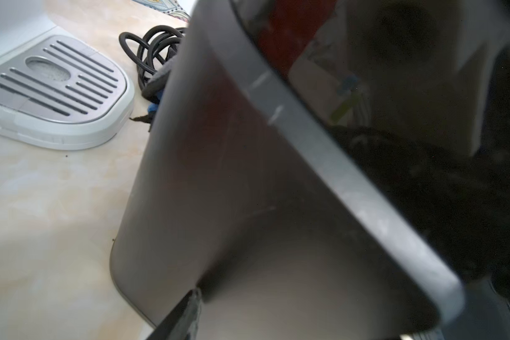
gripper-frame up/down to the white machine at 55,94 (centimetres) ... up by 7.1
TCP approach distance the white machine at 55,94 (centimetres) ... 12.4
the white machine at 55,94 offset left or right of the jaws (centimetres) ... left by 18.2
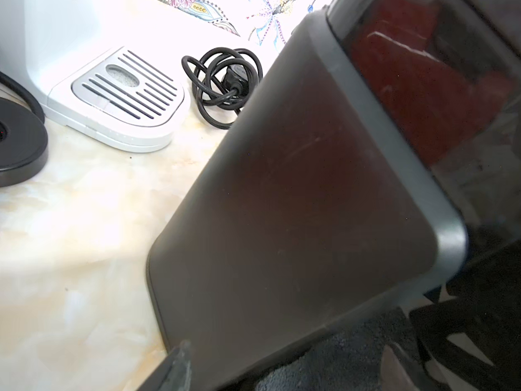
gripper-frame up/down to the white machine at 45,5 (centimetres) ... up by 11.2
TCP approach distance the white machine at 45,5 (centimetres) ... 15.0
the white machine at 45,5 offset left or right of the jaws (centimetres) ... left by 15.5
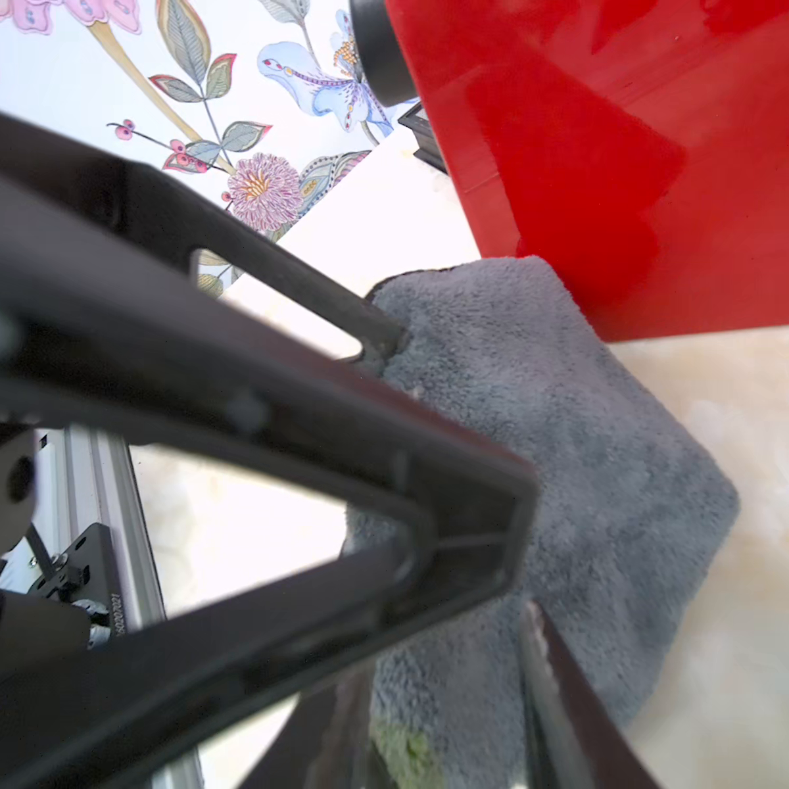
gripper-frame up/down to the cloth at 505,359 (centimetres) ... up by 3.8
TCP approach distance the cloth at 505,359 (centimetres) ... 4.9
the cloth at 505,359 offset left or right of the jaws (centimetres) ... right by 1.6
